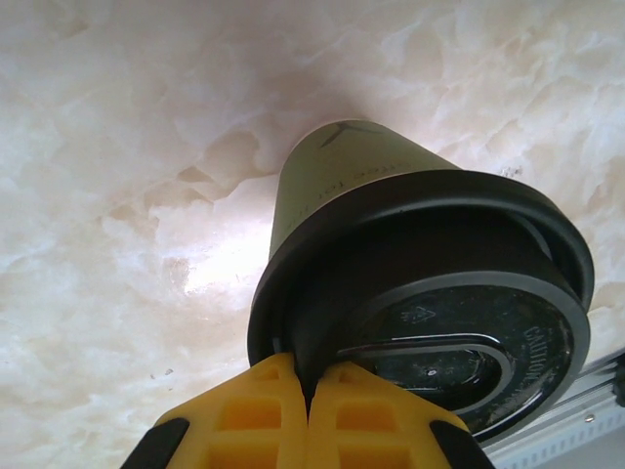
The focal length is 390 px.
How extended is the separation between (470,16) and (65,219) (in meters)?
0.21

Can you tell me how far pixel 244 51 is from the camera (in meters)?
0.16

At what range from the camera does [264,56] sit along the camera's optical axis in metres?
0.16

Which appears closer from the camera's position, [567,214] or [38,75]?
[38,75]

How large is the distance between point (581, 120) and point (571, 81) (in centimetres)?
2.6

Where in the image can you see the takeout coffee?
(337, 186)

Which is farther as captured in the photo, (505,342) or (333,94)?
(333,94)

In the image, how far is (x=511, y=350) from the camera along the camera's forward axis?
89mm

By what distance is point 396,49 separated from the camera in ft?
0.58

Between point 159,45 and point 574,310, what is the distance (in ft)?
0.54

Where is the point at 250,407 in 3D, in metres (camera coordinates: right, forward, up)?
(-0.010, 0.072, -0.032)

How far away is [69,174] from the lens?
16.5 centimetres

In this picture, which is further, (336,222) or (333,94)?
(333,94)

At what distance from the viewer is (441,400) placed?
0.329ft

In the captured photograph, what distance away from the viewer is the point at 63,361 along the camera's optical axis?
205 millimetres

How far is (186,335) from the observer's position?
217mm

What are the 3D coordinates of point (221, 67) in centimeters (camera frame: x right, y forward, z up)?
(-3.6, 16.1, 7.2)

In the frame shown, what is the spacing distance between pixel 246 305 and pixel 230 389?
0.14 m
